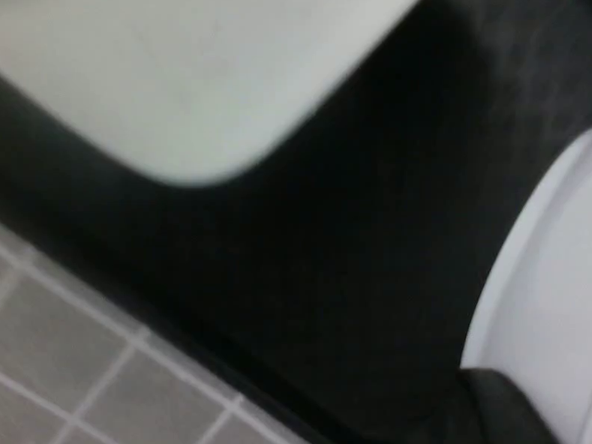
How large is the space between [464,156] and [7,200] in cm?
14.3

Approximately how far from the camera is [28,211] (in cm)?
19.9

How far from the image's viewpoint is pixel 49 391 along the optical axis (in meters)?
0.23

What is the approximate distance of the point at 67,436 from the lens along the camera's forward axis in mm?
240

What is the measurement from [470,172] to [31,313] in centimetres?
15.2

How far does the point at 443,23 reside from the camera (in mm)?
204

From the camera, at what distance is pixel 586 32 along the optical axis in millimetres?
216

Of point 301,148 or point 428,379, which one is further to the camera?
point 428,379

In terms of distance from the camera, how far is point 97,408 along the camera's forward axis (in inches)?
9.39

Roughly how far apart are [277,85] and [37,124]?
6.8cm

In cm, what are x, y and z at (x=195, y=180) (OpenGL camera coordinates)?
(-3.0, 1.2, -20.0)

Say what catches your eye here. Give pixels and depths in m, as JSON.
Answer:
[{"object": "dish", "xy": [581, 274], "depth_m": 0.102}]

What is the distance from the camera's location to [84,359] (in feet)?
0.75

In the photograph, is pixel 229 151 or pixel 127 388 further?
pixel 127 388

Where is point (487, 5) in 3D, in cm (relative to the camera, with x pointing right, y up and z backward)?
(5.6, 6.3, -20.5)

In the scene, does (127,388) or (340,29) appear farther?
(127,388)

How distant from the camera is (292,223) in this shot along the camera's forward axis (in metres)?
0.22

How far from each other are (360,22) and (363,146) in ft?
0.14
